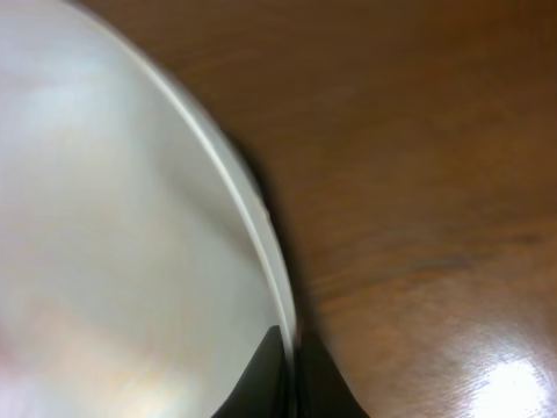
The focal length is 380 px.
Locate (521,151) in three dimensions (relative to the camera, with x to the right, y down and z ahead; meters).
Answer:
(0.175, -0.041, 0.263)

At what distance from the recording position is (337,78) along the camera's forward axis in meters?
0.261

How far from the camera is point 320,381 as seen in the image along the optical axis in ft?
0.214

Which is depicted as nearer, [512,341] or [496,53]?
[512,341]

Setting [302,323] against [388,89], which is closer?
[302,323]

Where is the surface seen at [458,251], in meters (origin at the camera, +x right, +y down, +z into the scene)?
(0.122, 0.029, 0.249)

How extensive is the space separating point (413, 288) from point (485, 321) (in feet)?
0.177

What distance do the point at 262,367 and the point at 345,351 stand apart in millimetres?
180

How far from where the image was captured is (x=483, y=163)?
260 mm

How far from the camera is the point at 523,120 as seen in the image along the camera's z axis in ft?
0.875

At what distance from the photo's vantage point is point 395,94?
262mm

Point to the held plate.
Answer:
[76, 221]

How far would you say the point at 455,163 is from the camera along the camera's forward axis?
10.16 inches

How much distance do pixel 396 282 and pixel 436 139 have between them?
0.104m

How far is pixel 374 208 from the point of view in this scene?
24.9 cm

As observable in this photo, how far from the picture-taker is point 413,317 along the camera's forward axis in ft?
0.792

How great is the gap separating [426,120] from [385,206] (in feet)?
0.228
